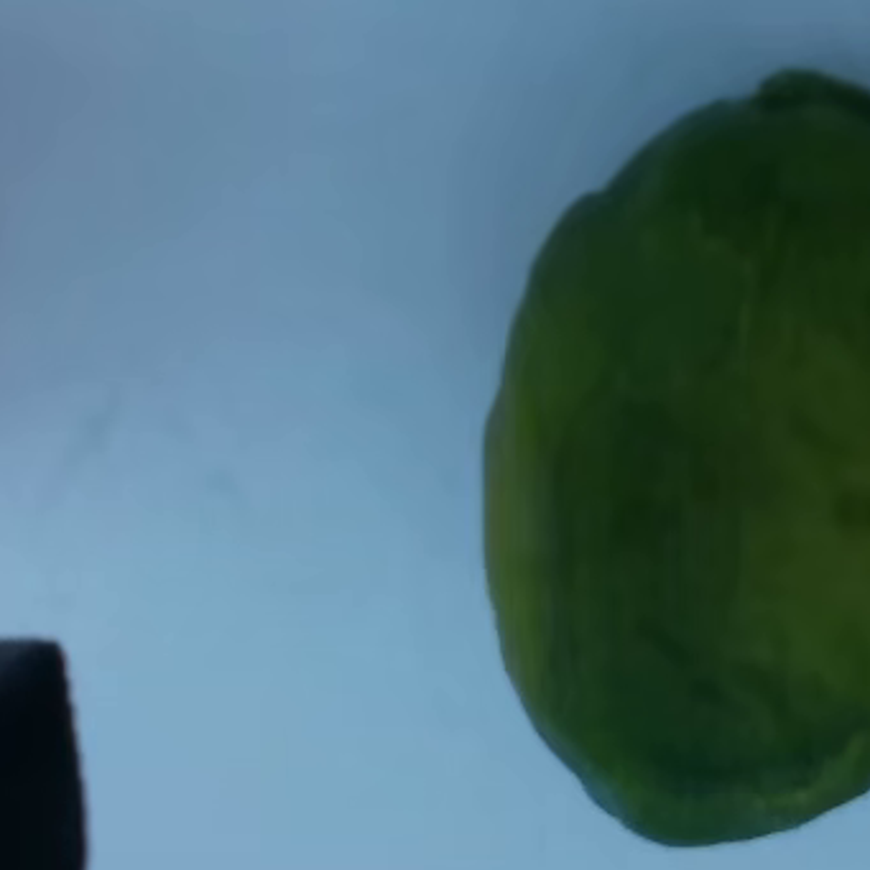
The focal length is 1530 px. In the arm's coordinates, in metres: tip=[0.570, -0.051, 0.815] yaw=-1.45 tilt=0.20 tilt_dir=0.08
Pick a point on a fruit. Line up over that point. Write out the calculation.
Fruit: at (771, 432)
Going straight down, the gripper lands at: (634, 626)
Offset right in the image ≈ 0.012 m
Offset up in the image ≈ 0.018 m
Image right, in the arm's axes = (cos(yaw), sin(yaw)) = (cos(-1.45), sin(-1.45)) = (0.121, -0.993)
Image up, in the arm's axes = (-sin(yaw), cos(yaw)) = (0.993, 0.121)
Move = offset right × image right + offset up × image up = 0.012 × (0.121, -0.993) + 0.018 × (0.993, 0.121) = (0.019, -0.010) m
Target = tip + move = (0.570, -0.051) + (0.019, -0.010) = (0.589, -0.061) m
Length of the move = √(0.019² + (-0.010)²) = 0.021 m
Lined up to begin with (within 0.02 m)? 0.021 ≥ 0.02, so no
